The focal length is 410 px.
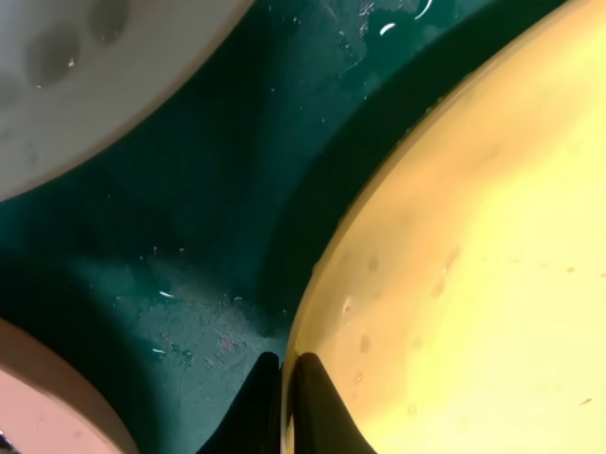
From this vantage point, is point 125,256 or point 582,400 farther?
point 582,400

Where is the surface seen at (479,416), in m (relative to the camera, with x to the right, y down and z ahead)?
(0.053, 0.057, 0.125)

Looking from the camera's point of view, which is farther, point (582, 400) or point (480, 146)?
point (582, 400)

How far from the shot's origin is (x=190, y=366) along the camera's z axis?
0.106 metres

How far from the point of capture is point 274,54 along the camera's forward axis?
78 millimetres

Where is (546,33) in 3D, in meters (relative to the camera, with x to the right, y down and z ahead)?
(0.049, -0.039, 0.083)

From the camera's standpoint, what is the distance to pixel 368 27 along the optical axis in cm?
7.8

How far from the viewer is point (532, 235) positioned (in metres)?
0.102

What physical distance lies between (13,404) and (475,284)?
11.8 centimetres

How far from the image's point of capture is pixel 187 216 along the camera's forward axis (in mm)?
89

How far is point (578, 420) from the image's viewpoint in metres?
0.130

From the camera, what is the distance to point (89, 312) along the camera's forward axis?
0.096 meters

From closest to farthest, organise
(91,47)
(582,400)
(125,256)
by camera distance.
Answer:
(91,47) → (125,256) → (582,400)

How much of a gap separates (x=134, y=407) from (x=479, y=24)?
0.124m

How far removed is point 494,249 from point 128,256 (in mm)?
87

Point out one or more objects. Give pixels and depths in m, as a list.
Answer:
- yellow-green plate (513, 252): 0.103 m

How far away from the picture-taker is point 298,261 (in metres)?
0.097

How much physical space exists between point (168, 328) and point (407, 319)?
6.0cm
